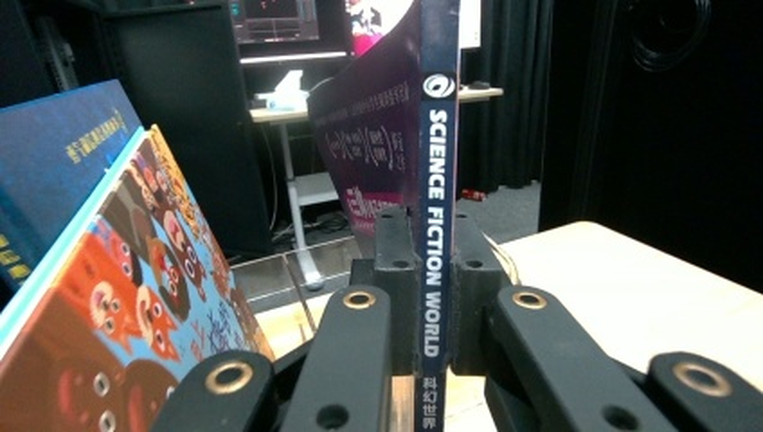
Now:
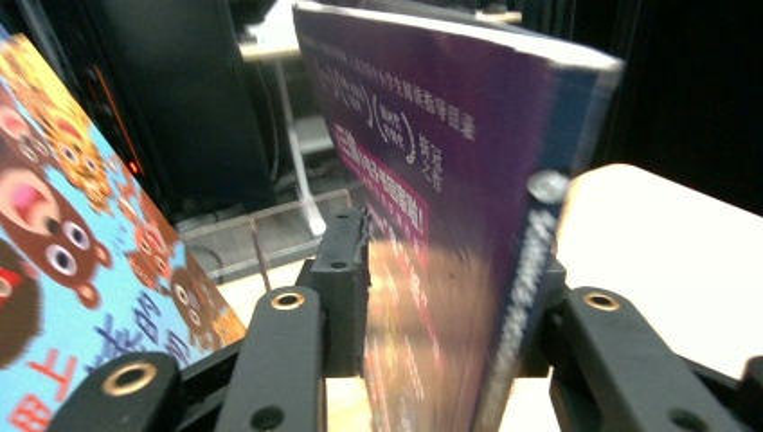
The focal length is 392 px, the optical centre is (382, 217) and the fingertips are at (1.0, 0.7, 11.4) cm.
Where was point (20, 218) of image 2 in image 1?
[173, 239]
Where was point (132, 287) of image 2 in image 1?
[216, 296]
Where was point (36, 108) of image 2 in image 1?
[167, 172]
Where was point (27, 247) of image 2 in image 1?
[179, 258]
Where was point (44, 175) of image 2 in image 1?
[176, 215]
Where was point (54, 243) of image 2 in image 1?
[186, 258]
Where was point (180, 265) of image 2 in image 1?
[233, 288]
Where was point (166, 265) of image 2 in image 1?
[227, 286]
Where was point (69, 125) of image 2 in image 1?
[178, 182]
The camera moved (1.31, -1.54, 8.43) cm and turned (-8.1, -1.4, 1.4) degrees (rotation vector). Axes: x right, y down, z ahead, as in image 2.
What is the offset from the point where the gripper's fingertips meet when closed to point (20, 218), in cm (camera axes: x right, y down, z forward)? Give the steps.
Match in image 1: (173, 239)
Lens distortion: small
With the camera's turn undone = (173, 239) rotated by (8.1, 1.4, -1.4) degrees = (185, 188)
Parallax in x = 185 - 20 = 165 px
Pixels from centre = 185 - 382 = -197 px
Depth = (focal length * move right - pixels from centre * move ahead) / parallax = (392 * 1.31 - (-197) * 8.43) / 165 = (513.52 - (-1660.71)) / 165 = 2174.23 / 165 = 13.2 cm
Right of the camera = (x - centre x) * depth / focal length = (20 - 382) * 13.2 / 392 = -12.2 cm
Down from the camera = (y - centre y) * depth / focal length = (218 - 217) * 13.2 / 392 = 0.0 cm
From the fingertips = (right, down, depth) - fingertips = (-12.2, 0.0, 13.2) - (1.0, 0.7, 11.4) = (-13.2, -0.7, 1.8) cm
Between the fingers? no
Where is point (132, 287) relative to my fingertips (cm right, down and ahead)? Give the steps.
Match in image 1: (216, 296)
Lens distortion: small
With the camera's turn undone = (216, 296) rotated by (8.1, 1.4, -1.4) degrees = (231, 243)
Parallax in x = 231 - 132 = 99 px
Pixels from centre = 231 - 382 = -151 px
Depth = (focal length * move right - pixels from centre * move ahead) / parallax = (392 * 1.31 - (-151) * 8.43) / 99 = (513.52 - (-1272.93)) / 99 = 1786.45 / 99 = 18.0 cm
Right of the camera = (x - centre x) * depth / focal length = (132 - 382) * 18.0 / 392 = -11.5 cm
Down from the camera = (y - centre y) * depth / focal length = (287 - 217) * 18.0 / 392 = 3.2 cm
From the fingertips = (right, down, depth) - fingertips = (-11.5, 3.2, 18.0) - (1.0, 0.7, 11.4) = (-12.5, 2.5, 6.6) cm
Between the fingers? no
